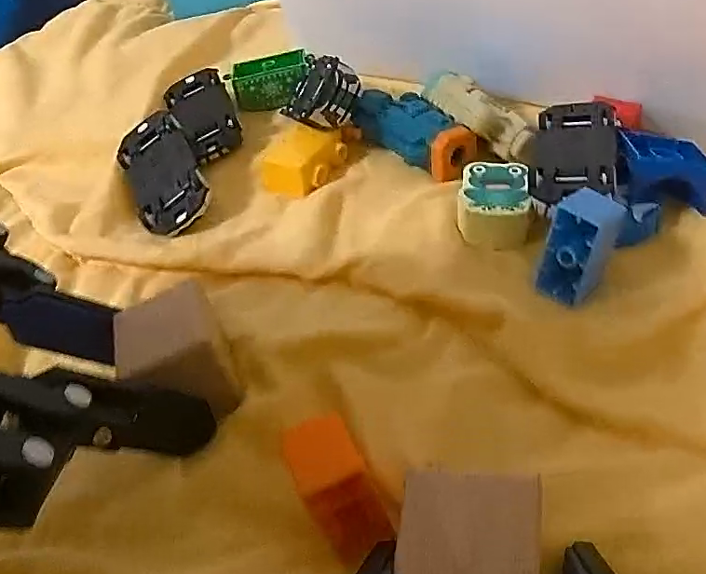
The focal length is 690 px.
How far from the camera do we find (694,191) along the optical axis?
0.731ft

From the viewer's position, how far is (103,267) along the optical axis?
259 millimetres

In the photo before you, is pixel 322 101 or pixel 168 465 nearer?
pixel 168 465

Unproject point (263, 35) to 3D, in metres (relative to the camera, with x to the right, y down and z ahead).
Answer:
(-0.057, -0.149, 0.394)

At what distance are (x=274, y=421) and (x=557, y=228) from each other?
0.324ft

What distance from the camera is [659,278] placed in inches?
8.07

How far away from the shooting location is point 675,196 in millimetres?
231

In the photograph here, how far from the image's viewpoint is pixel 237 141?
30.2cm

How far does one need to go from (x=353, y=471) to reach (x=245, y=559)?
1.60 inches

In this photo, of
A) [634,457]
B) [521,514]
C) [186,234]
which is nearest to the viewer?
[521,514]

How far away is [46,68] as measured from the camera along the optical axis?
41.0 cm

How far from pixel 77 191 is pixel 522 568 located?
0.858 ft

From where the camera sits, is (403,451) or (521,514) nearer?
(521,514)

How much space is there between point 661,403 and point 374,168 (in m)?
0.15

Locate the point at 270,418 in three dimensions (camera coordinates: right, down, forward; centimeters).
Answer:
(-2.3, 3.6, 19.0)

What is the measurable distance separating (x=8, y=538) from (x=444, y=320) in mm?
145

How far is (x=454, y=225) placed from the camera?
0.24 metres

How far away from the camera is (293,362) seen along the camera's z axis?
204 mm

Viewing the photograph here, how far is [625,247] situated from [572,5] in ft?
0.34

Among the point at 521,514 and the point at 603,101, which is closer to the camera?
the point at 521,514

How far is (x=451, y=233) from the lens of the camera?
0.24 metres

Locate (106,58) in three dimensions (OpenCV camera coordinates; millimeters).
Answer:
(-156, -144, 399)

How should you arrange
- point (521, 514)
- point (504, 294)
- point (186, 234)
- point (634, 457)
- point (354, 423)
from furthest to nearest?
point (186, 234) > point (504, 294) > point (354, 423) > point (634, 457) > point (521, 514)
